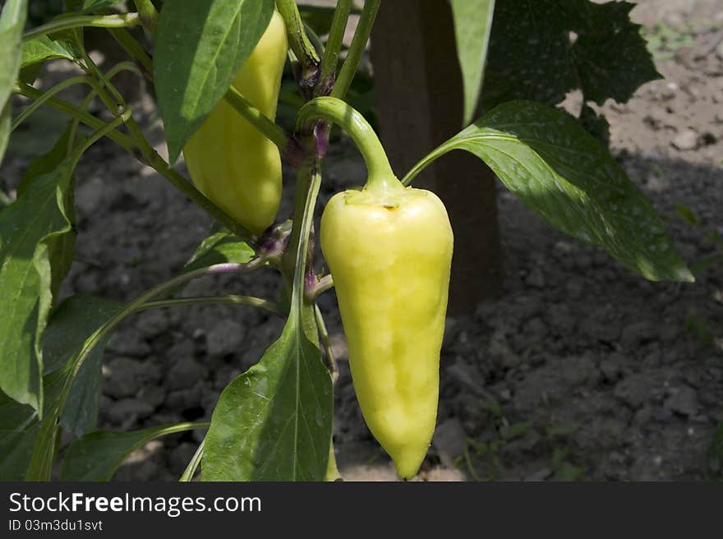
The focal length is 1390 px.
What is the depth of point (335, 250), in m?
0.534
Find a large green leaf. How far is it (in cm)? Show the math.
Pixel: (278, 398)
Opposite edges: (258, 479), (320, 178)
Apparent size = sqrt((320 - 258)**2 + (479 - 178)**2) = 307 px
True size ~ 12.4 cm
Distance = focal length * true size / apparent size = 1390 * 12.4 / 307 = 56.1 cm
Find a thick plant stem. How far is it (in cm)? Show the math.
Pixel: (301, 250)
Opposite edges: (305, 168), (306, 337)
Apparent size = sqrt((306 - 305)**2 + (337 - 168)**2) = 169 px
True size ~ 7.1 cm
Distance = focal length * true size / apparent size = 1390 * 7.1 / 169 = 58.4 cm
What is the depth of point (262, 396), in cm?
56.8
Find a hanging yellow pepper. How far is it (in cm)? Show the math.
Pixel: (389, 292)
Opposite edges: (350, 108), (412, 476)
Apparent size = sqrt((412 - 350)**2 + (476 - 108)**2) = 373 px
True size ~ 14.5 cm
Distance = focal length * true size / apparent size = 1390 * 14.5 / 373 = 54.0 cm
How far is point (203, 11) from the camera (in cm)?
49.4
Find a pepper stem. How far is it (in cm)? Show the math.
Pixel: (356, 135)
Opposite edges: (311, 99), (401, 184)
Apparent size = sqrt((401 - 311)**2 + (184 - 99)**2) = 124 px
True size ~ 4.8 cm
Distance = focal length * true size / apparent size = 1390 * 4.8 / 124 = 53.8 cm
